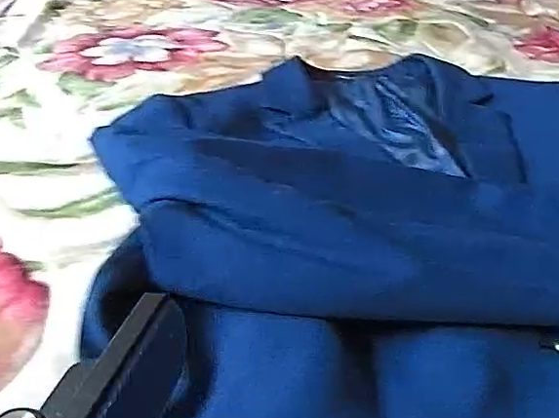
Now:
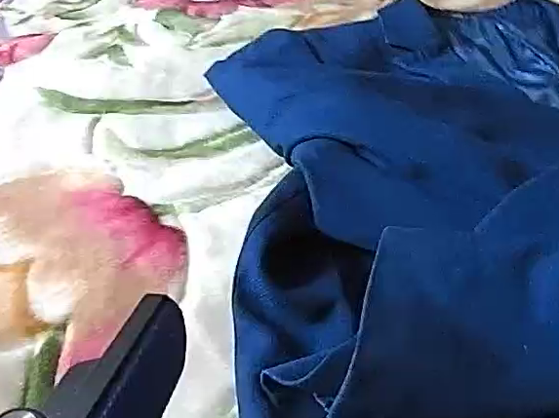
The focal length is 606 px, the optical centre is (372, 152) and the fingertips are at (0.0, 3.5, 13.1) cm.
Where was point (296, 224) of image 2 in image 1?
[133, 280]
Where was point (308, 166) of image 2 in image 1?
[146, 226]
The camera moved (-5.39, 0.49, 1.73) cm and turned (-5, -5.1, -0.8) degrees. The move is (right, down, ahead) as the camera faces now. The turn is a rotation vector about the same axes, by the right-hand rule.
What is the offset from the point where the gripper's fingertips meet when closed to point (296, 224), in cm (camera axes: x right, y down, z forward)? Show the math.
Same point in image 1: (133, 280)
Lens distortion: too large to triangulate
Depth by eye ≈ 24.9 cm
Right of the camera = (x - centre x) * depth / focal length = (296 - 372) * 24.9 / 606 = -3.1 cm
Down from the camera = (y - centre y) * depth / focal length = (224 - 152) * 24.9 / 606 = 3.0 cm
Offset = (right, down, depth) - fingertips = (-3.1, 3.0, 24.9) - (0.0, 3.5, 13.1) = (-3.1, -0.5, 11.8) cm
Would closing now pinch that exact spot? no
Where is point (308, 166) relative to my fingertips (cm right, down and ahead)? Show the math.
Same point in image 1: (146, 226)
Lens distortion: too large to triangulate
Depth by eye ≈ 26.1 cm
Right of the camera = (x - centre x) * depth / focal length = (308 - 372) * 26.1 / 606 = -2.8 cm
Down from the camera = (y - centre y) * depth / focal length = (166 - 152) * 26.1 / 606 = 0.6 cm
Offset = (right, down, depth) - fingertips = (-2.8, 0.6, 26.1) - (0.0, 3.5, 13.1) = (-2.8, -2.9, 13.0) cm
Would closing now pinch that exact spot? no
